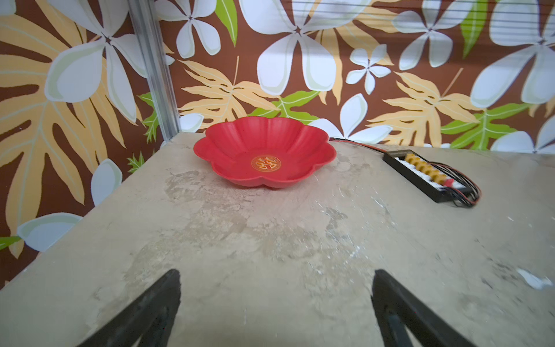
Depth reading at the fruit bowl @ (264, 156)? (in inches) 16.6 inches.
So how far away from us is the table @ (270, 234) in this picture? (in inches) 10.1 inches.
how far between the table @ (270, 234) and the fruit bowl @ (264, 156)
(in inches) 7.8 inches.
How far is the spot at pixel (491, 76) from the spot at pixel (295, 276)? (in inches) 23.8 inches.
Find which of the spot at pixel (425, 266) and the spot at pixel (413, 223) lies farther from the camera. The spot at pixel (413, 223).
Would you say the spot at pixel (120, 168) or the spot at pixel (466, 319) is farther from the camera? The spot at pixel (120, 168).
